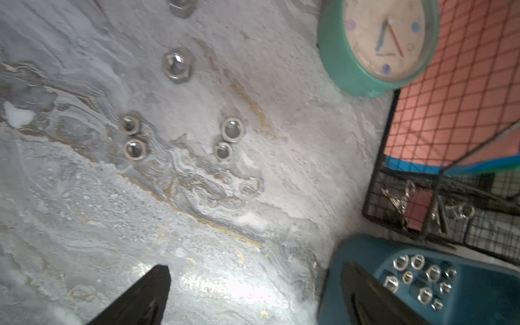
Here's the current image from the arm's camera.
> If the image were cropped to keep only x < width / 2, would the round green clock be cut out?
yes
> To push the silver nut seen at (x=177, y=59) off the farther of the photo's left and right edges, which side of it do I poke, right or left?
left
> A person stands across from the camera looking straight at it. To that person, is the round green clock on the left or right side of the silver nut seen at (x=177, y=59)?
left
